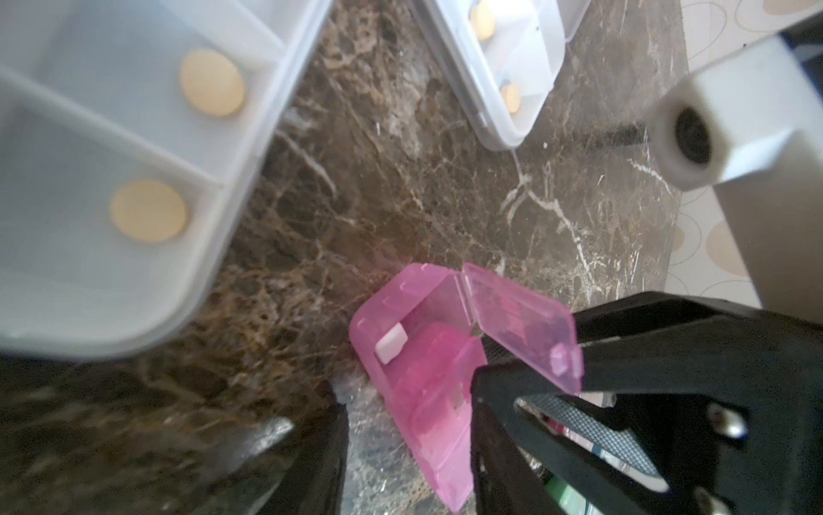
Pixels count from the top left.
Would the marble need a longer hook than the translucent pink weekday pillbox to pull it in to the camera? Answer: no
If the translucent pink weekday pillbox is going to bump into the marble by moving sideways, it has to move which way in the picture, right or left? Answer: left
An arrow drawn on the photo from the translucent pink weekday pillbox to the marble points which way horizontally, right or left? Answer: left
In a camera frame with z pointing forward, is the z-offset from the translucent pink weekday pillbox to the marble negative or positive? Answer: negative
